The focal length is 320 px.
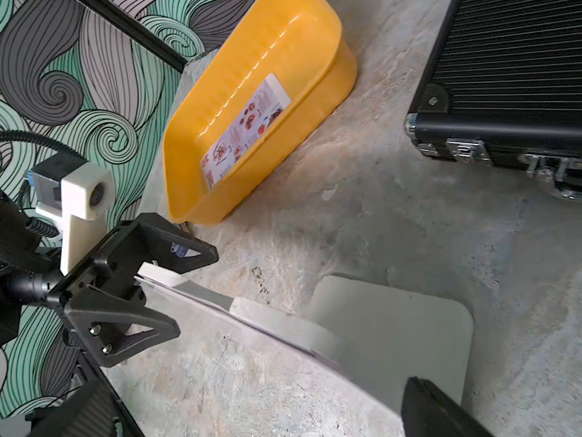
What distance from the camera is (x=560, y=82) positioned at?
23.2cm

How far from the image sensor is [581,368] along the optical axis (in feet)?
0.773

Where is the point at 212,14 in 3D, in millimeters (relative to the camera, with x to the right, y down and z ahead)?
(-172, -410, 667)

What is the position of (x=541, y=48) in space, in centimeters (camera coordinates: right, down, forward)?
(17.1, -11.0, 24.5)

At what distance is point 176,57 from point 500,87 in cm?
79.9

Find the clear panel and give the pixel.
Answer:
(254, 325)

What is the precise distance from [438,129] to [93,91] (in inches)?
29.93

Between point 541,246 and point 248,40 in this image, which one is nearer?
point 541,246

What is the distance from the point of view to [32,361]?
26.04 inches

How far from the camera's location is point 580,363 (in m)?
0.236

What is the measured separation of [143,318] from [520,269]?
11.34 inches

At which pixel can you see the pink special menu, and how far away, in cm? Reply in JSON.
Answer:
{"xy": [249, 128], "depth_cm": 53.8}

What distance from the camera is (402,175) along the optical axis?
34.7 cm

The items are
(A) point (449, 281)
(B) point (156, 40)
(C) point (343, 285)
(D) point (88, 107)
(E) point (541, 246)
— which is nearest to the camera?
(E) point (541, 246)

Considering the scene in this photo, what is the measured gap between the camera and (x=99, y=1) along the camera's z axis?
67.6 centimetres

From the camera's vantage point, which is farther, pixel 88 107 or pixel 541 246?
pixel 88 107

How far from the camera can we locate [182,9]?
675mm

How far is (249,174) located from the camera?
0.449 meters

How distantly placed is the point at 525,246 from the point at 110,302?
12.52 inches
